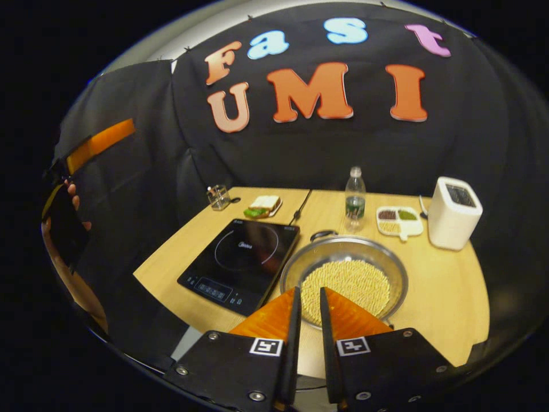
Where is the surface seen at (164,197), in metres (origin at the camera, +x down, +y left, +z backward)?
(-0.064, 0.683, -0.978)

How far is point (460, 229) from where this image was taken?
279 mm

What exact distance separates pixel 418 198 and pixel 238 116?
2.977 ft

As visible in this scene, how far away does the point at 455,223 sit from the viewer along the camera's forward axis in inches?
11.23

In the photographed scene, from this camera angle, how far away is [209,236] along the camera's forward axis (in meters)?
0.625

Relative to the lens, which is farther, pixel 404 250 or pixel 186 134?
pixel 186 134

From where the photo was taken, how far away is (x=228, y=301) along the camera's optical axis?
320 millimetres

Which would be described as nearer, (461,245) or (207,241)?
(461,245)

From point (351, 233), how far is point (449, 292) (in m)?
0.352

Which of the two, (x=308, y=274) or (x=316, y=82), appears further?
(x=316, y=82)

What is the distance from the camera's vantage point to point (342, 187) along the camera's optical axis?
78.4 cm

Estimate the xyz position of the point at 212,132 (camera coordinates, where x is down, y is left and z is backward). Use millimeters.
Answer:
(-440, 349, -874)

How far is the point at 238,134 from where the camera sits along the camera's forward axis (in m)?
0.818

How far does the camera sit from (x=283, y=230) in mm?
502

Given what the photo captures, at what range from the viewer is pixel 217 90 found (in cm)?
70.1

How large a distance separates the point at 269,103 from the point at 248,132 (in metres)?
0.187

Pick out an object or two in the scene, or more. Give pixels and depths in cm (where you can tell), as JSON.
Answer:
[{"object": "wooden table", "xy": [444, 308], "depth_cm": 19.4}, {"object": "plate", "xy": [276, 209], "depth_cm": 69.1}, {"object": "small glass", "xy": [218, 196]}, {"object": "steel pot", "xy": [344, 254], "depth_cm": 39.7}, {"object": "water bottle", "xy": [355, 201]}, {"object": "small divided dish", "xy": [398, 220], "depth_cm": 48.9}]

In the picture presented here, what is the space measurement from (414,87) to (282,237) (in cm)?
75.2
